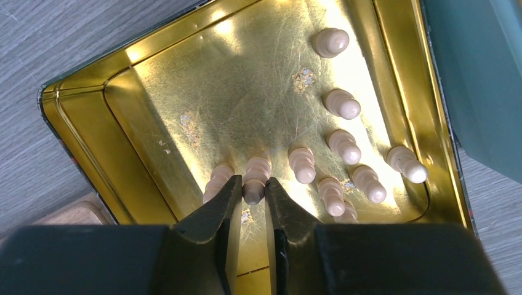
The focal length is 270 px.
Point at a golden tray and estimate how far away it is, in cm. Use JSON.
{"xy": [191, 101], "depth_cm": 16.8}
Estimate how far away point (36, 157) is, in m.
0.19
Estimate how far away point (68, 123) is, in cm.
13.2
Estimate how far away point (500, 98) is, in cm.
10.4
